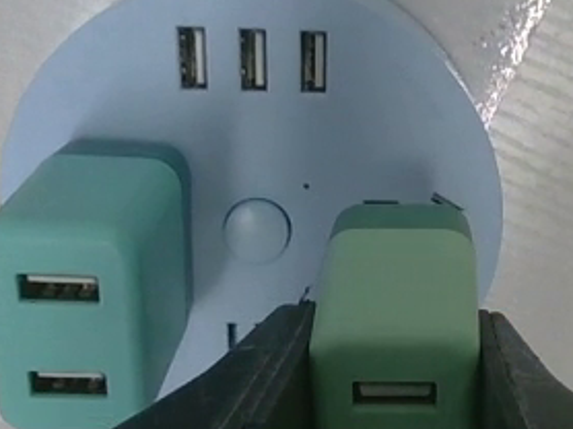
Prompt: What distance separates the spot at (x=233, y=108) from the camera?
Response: 0.167 m.

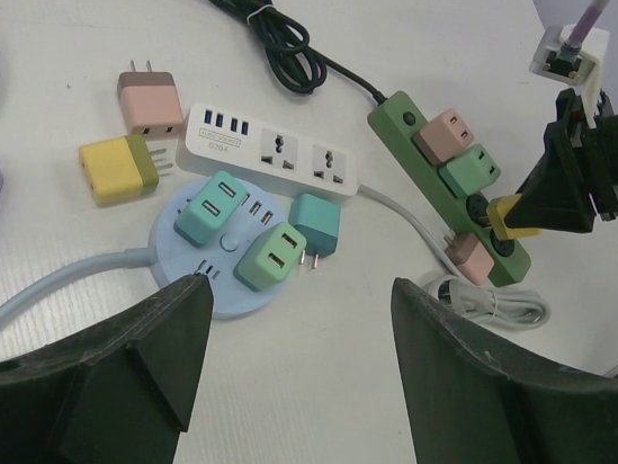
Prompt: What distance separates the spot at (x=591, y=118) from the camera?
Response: 0.333 m.

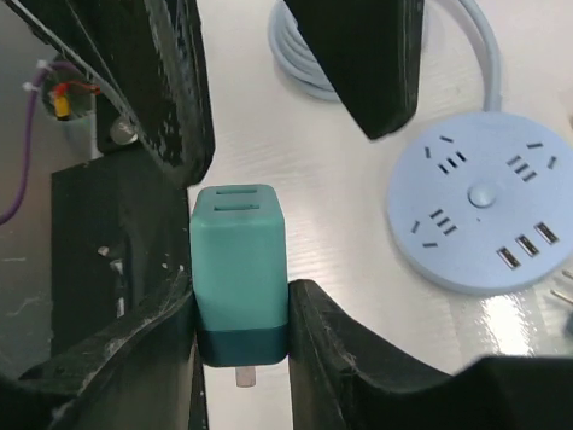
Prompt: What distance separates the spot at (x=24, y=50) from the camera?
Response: 0.485 m.

